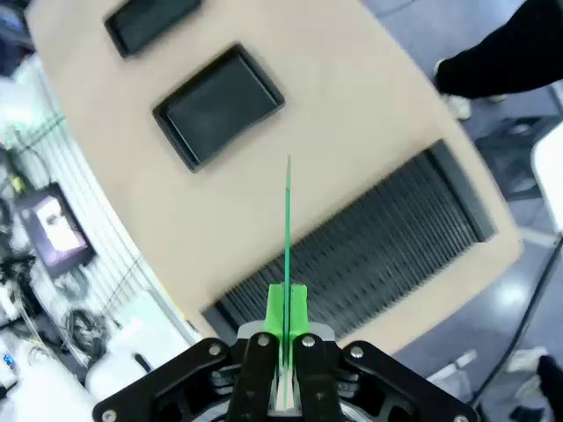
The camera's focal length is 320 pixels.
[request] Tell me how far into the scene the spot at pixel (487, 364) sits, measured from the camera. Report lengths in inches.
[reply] 54.8 inches
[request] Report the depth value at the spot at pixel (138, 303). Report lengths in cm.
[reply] 70.3 centimeters
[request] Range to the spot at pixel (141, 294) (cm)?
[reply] 70.4 centimeters
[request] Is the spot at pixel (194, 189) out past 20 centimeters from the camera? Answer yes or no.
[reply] yes
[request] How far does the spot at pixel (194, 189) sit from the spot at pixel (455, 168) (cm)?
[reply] 42.7 centimeters
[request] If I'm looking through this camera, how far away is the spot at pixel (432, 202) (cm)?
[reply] 46.1 centimeters
